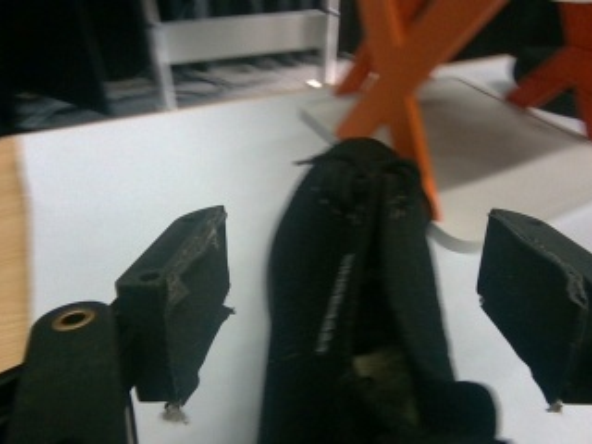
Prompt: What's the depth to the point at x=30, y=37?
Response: About 158.5 cm

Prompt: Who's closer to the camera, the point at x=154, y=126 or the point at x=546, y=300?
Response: The point at x=546, y=300

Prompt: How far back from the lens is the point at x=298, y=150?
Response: About 38.3 cm

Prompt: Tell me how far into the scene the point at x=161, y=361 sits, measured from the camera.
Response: About 7.4 cm

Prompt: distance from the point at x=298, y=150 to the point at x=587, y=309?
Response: About 33.2 cm

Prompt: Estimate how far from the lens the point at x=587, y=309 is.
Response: About 6.5 cm

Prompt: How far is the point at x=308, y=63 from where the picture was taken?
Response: About 226.3 cm

